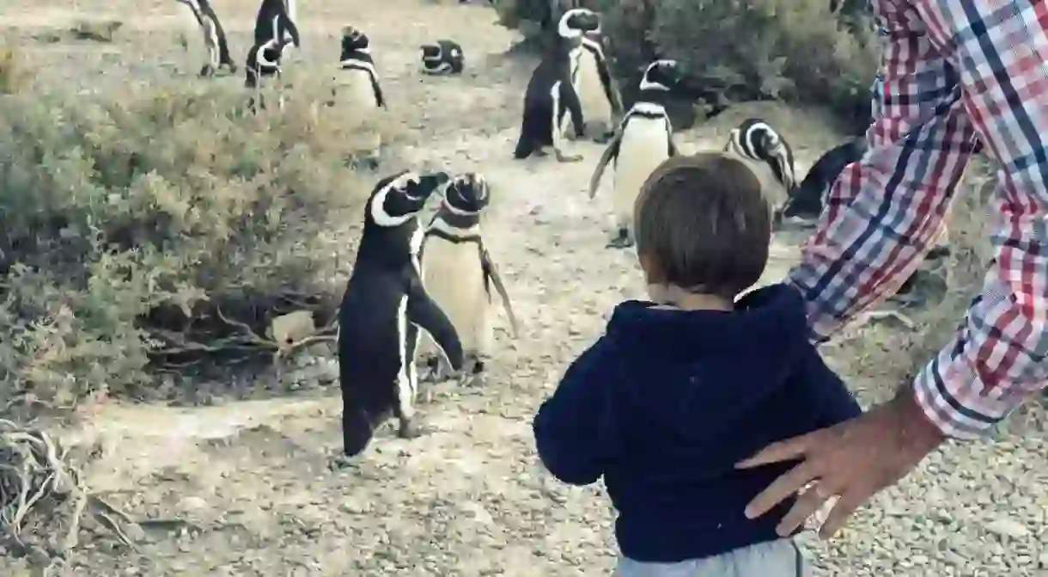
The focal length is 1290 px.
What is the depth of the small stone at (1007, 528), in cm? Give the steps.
Endpoints: (986, 523), (1029, 532)
Actual size: about 8.6 cm
Size in pixels = sqrt((1029 - 986)^2 + (532 - 523)^2) = 44 px
Distance = focal length * actual size / size in pixels = 1290 * 8.6 / 44 = 252.1 cm
